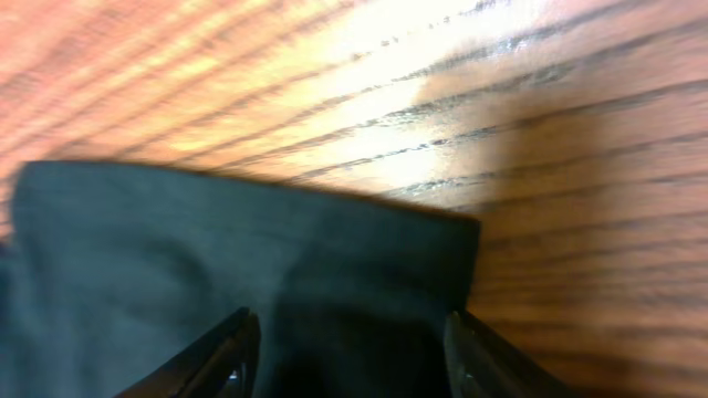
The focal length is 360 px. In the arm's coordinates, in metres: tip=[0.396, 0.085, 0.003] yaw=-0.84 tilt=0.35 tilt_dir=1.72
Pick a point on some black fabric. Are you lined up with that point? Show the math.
Black fabric: pixel (153, 248)
Where the gripper would land: (359, 312)
Error right in the image ≈ -0.076 m
Error up in the image ≈ 0.009 m
Image right, in the arm's axes = (cos(yaw), sin(yaw)) = (cos(-0.84), sin(-0.84)) = (0.667, -0.745)
Image up, in the arm's axes = (-sin(yaw), cos(yaw)) = (0.745, 0.667)
Move = error right · image right + error up · image up = -0.076 · (0.667, -0.745) + 0.009 · (0.745, 0.667) = (-0.044, 0.063) m
Goal = tip + move = (0.396, 0.085) + (-0.044, 0.063) = (0.352, 0.148) m
Length of the move = √((-0.044)² + 0.063²) = 0.077 m
Lined up (within 0.02 m)? 0.077 ≥ 0.02, so no
